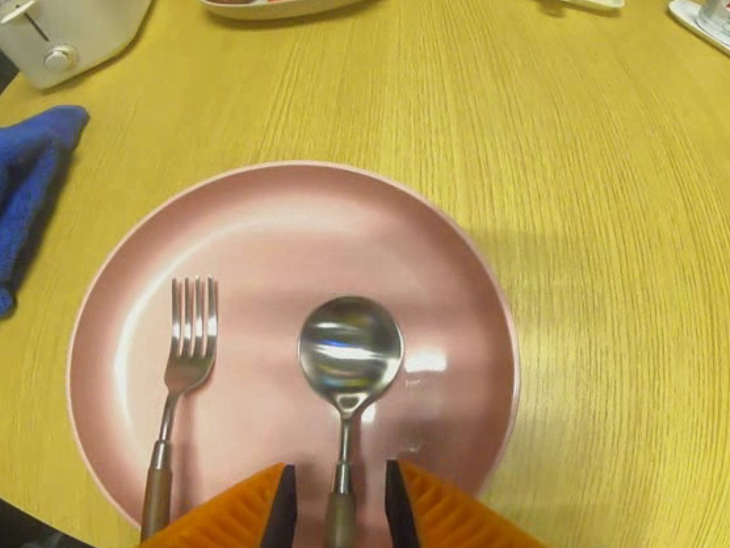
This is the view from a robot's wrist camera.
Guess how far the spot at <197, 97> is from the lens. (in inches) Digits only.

10.5

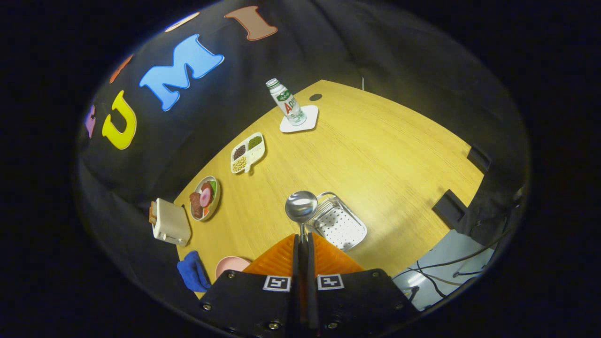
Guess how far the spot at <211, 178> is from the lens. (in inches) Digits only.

22.0

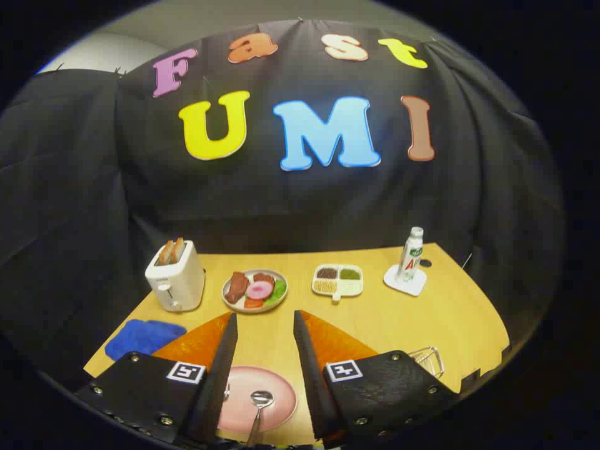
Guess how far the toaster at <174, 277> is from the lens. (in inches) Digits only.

17.0

